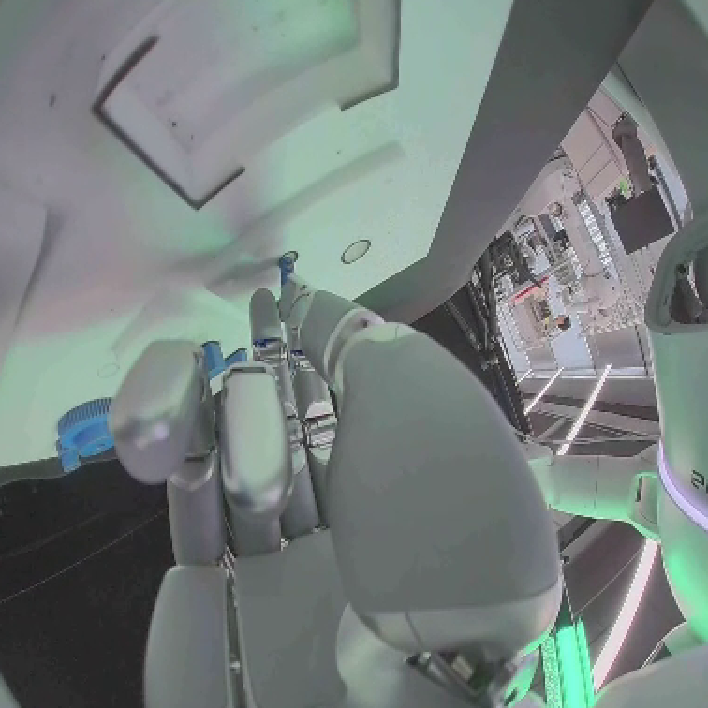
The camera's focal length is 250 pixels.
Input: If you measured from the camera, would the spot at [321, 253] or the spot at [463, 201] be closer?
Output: The spot at [321, 253]
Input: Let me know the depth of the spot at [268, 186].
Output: ~3.5in
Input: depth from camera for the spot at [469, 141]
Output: ~5.0in
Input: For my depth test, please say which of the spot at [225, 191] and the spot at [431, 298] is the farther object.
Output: The spot at [431, 298]
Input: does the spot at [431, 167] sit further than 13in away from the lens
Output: No
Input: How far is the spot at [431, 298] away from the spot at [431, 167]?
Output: ~16.4in
